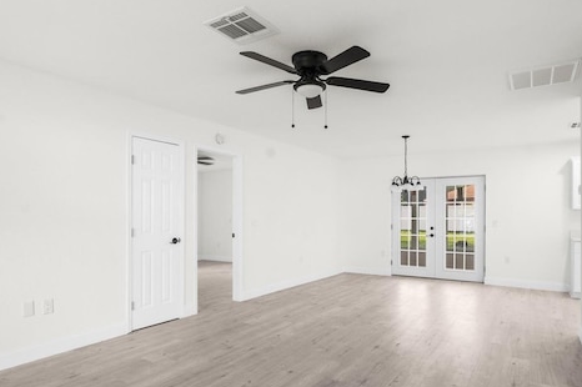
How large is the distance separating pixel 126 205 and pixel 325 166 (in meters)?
4.80

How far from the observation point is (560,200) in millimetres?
6420

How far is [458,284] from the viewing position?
7.00m

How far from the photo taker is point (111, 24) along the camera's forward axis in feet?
9.11

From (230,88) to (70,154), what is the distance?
5.56ft

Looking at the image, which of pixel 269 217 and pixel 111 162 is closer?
pixel 111 162

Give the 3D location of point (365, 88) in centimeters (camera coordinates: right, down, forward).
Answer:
(60, -84, 307)

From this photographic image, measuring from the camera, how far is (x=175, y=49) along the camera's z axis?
124 inches

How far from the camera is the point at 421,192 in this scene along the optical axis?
7854 mm

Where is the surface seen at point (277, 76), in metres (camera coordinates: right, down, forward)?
(-0.11, -1.10, 3.69)

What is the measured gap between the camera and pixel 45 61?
345 cm

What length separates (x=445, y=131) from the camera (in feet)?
18.9

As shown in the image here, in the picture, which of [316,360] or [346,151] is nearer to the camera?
[316,360]

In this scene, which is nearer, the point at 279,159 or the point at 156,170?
the point at 156,170

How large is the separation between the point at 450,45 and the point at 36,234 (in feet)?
12.9

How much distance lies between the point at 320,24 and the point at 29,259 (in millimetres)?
3215

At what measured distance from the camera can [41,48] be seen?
3.18 meters

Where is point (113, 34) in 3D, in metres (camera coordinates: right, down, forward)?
(-1.29, -1.15, 2.92)

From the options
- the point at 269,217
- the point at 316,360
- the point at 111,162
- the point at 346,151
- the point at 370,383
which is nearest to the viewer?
the point at 370,383

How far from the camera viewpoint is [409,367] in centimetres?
308

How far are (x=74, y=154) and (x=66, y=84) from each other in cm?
67

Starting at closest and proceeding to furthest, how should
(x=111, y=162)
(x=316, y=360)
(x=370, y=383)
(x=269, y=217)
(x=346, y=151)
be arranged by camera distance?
(x=370, y=383), (x=316, y=360), (x=111, y=162), (x=269, y=217), (x=346, y=151)

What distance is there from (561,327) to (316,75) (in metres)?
4.04
